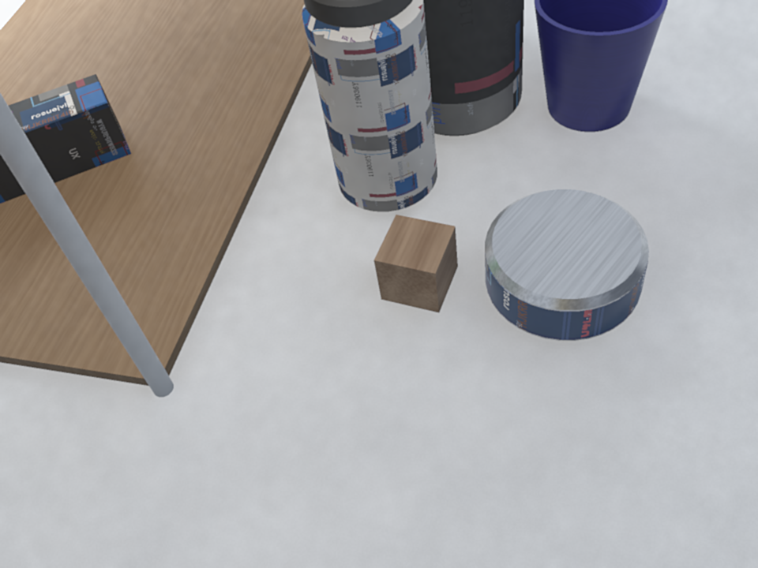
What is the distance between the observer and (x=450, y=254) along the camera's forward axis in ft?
1.471

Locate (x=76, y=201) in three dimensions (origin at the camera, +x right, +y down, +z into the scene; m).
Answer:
(-0.198, -0.054, 0.534)

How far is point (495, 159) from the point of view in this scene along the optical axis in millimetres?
524

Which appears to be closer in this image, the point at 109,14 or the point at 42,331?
the point at 42,331

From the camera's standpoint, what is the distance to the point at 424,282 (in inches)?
17.15

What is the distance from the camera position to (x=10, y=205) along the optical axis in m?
0.539

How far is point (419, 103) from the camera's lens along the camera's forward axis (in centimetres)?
44.9

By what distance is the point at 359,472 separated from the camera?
0.398 meters

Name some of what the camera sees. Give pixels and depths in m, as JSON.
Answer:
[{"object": "can", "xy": [565, 264], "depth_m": 0.419}, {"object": "cup", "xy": [594, 61], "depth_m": 0.477}]

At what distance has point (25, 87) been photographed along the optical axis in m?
0.622

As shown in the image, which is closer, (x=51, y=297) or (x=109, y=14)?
(x=51, y=297)

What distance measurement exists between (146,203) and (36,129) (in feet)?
0.266

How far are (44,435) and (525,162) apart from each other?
32.5 cm

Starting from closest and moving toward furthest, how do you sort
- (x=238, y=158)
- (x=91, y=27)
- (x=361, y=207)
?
(x=361, y=207)
(x=238, y=158)
(x=91, y=27)

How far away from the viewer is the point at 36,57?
0.645 metres

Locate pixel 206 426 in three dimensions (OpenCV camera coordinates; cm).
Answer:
(-9.0, 7.4, 42.5)

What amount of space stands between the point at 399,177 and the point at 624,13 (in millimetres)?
185

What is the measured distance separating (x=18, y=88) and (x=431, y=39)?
0.338 metres
